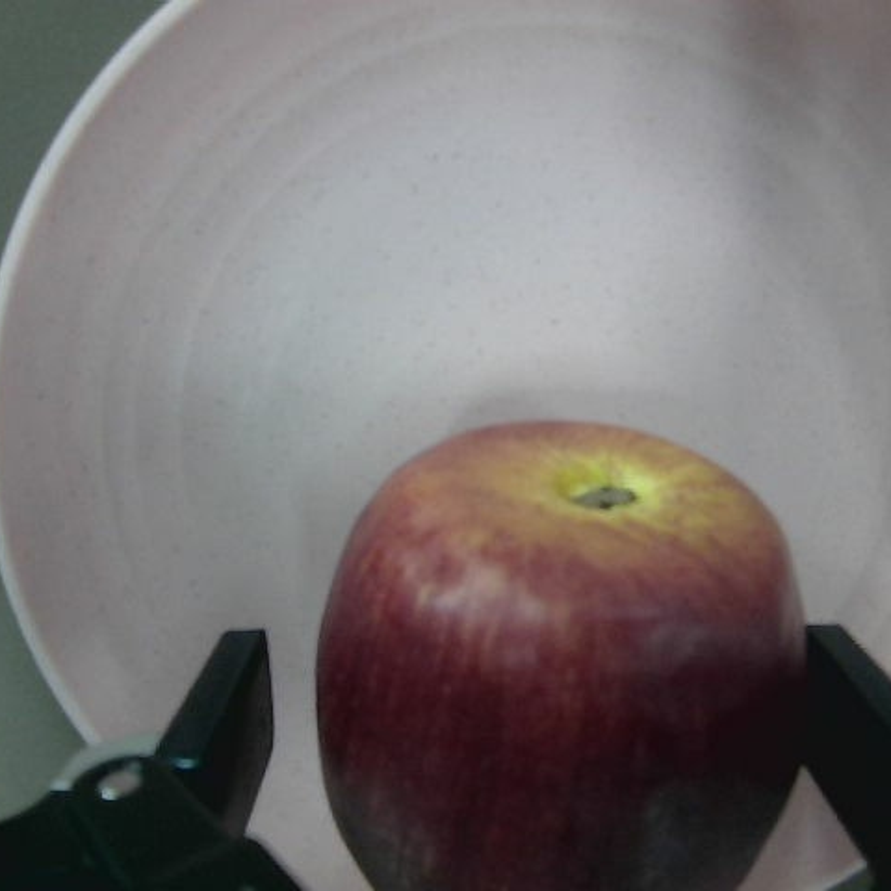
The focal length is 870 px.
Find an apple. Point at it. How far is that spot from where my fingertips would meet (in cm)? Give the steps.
Where the fingertips would meet: pixel (528, 653), depth ≈ 15.9 cm
Apple: pixel (559, 669), depth ≈ 10.3 cm
Ahead = object depth - fingertip depth = 10.3 - 15.9 = -5.6 cm
Right of the fingertips ≈ 0.0 cm
Down from the fingertips ≈ -1.2 cm
Distance = √(ahead² + right² + down²) = √((-5.6)² + 0.0² + (-1.2)²) = 5.7 cm
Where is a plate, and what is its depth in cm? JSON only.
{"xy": [325, 236], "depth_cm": 16.1}
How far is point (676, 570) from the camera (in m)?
0.110
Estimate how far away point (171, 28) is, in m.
0.134
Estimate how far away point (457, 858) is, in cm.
11.0
